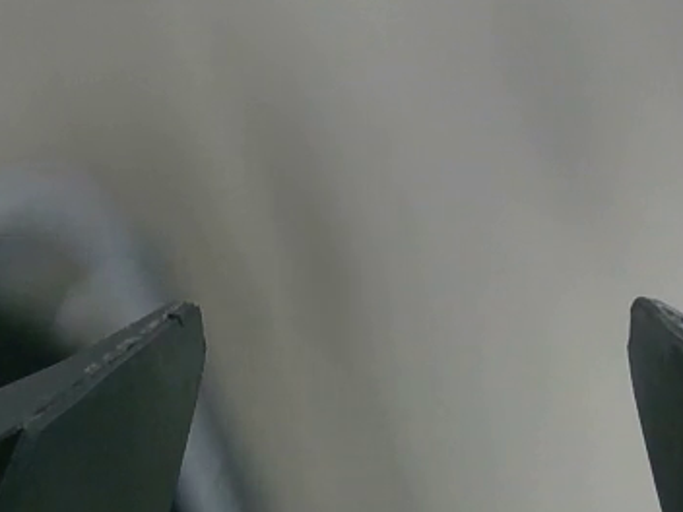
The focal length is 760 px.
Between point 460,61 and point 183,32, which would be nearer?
point 460,61

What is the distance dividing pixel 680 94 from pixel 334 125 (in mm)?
147

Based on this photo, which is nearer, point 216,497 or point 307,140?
point 216,497

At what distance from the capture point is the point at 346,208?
0.338m

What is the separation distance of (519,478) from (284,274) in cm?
13.7

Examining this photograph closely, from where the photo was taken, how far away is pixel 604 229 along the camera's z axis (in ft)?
1.022

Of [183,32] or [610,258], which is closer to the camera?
[610,258]

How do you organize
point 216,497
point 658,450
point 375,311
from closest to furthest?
point 658,450 < point 216,497 < point 375,311

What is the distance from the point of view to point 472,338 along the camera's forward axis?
32.9cm

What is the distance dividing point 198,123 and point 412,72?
101 millimetres

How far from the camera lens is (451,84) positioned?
1.055 ft

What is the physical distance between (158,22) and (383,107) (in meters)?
0.113

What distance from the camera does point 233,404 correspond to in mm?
359

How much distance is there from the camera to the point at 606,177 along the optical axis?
1.015ft

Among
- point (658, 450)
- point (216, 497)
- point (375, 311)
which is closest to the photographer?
point (658, 450)

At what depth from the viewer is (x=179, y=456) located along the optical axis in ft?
0.462

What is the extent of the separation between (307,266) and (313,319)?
0.024 meters

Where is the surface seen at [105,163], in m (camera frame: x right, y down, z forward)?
(-0.110, -0.044, 0.364)

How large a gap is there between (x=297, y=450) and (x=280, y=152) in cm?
13.6

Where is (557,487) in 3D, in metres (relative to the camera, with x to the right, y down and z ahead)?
(0.094, 0.101, 0.326)

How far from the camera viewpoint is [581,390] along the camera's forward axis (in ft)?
1.049

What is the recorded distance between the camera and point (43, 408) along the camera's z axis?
0.313 feet

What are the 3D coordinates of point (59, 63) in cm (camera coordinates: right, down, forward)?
(-13.3, -9.1, 36.5)
